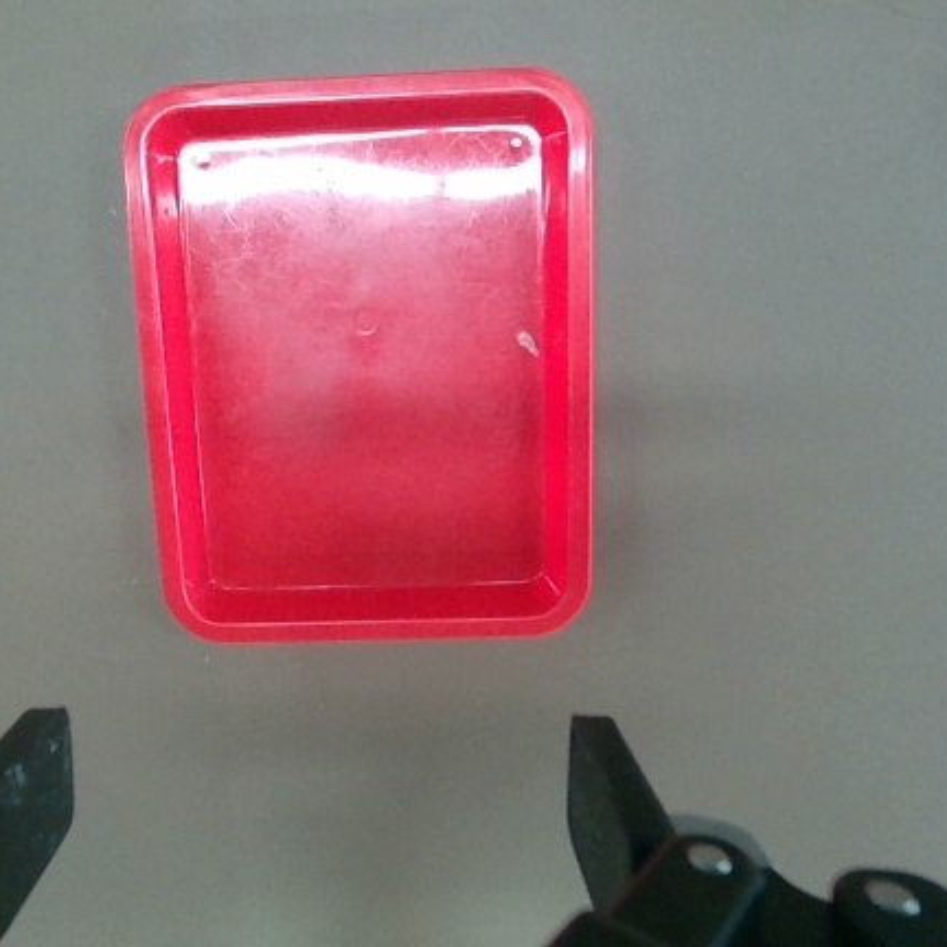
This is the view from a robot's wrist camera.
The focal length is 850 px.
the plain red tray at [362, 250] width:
10.3in
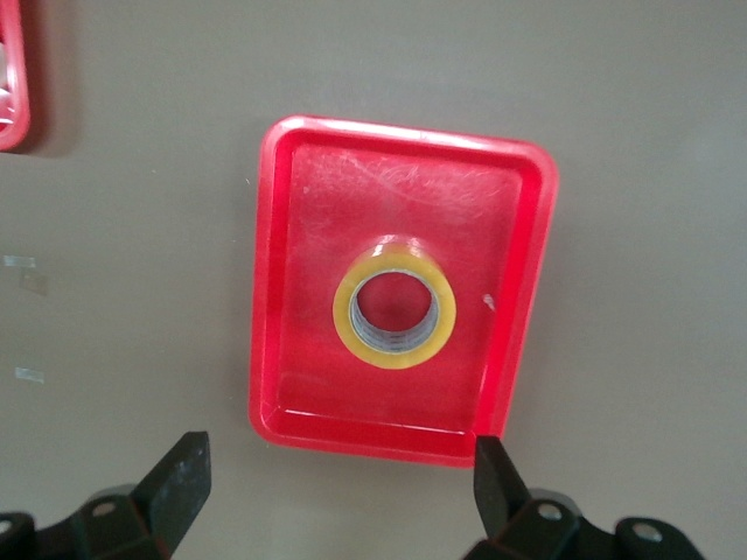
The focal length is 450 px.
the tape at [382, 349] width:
4.5in
